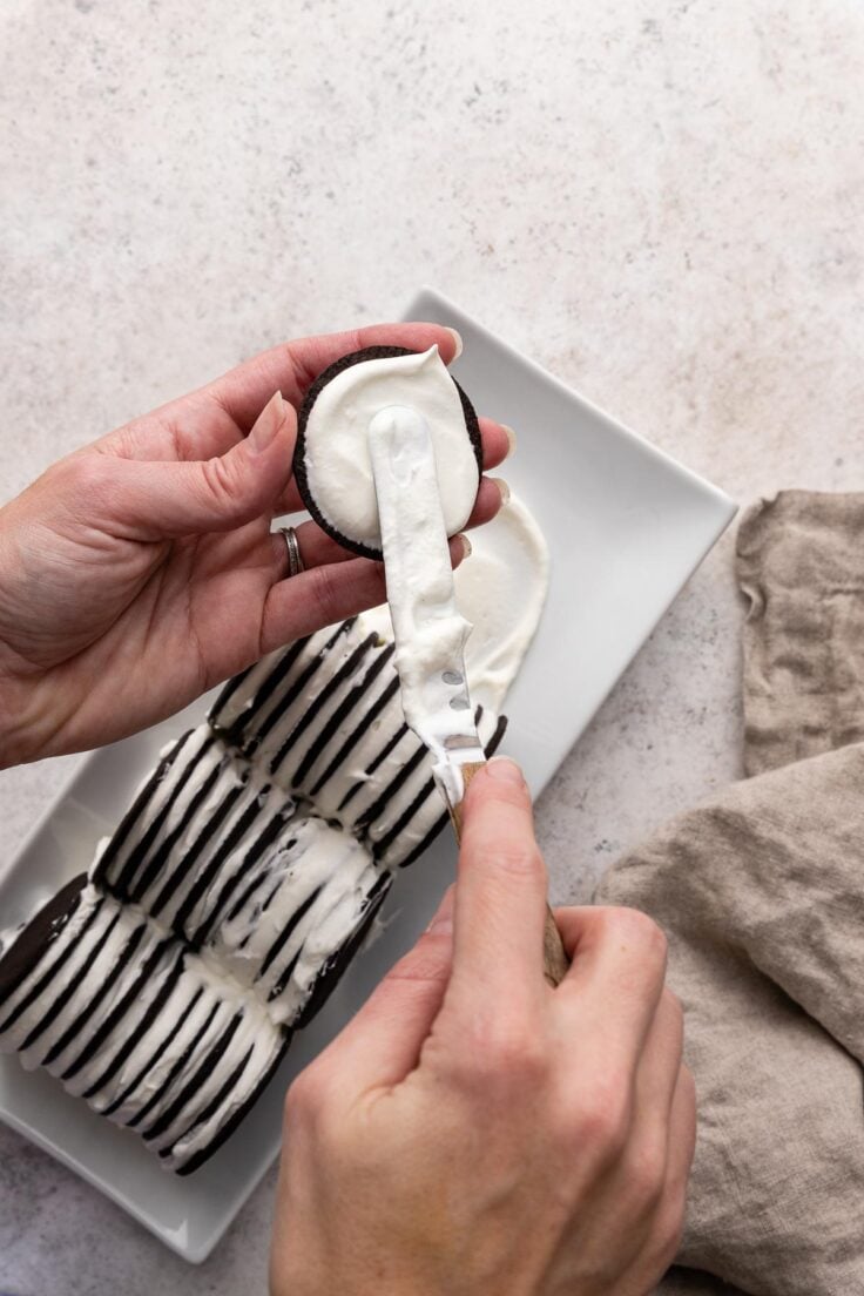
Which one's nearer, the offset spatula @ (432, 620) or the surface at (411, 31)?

the offset spatula @ (432, 620)

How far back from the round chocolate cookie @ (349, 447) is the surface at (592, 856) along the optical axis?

15 cm

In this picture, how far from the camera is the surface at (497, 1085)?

38 cm

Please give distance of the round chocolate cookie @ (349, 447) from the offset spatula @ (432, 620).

6 cm

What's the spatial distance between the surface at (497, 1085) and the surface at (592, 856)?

26 cm

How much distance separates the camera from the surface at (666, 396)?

64 cm

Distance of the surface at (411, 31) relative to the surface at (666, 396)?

18 cm

